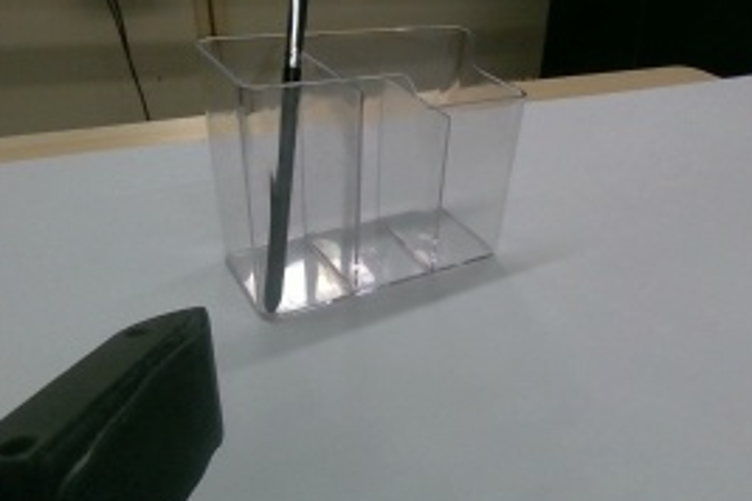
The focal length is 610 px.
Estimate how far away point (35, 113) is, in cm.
124.4
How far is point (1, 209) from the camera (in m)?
0.307
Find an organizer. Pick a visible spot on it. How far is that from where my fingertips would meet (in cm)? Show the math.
Where the fingertips would meet: pixel (499, 324), depth ~ 11.2 cm
Organizer: pixel (406, 113), depth ~ 23.8 cm
Ahead = object depth - fingertip depth = 23.8 - 11.2 = 12.6 cm
Right of the fingertips ~ -2.4 cm
Down from the fingertips ~ -7.5 cm
Total distance = sqrt(ahead**2 + right**2 + down**2) = sqrt(12.6**2 + (-2.4)**2 + (-7.5)**2) = 14.9 cm
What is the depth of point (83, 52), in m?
1.233
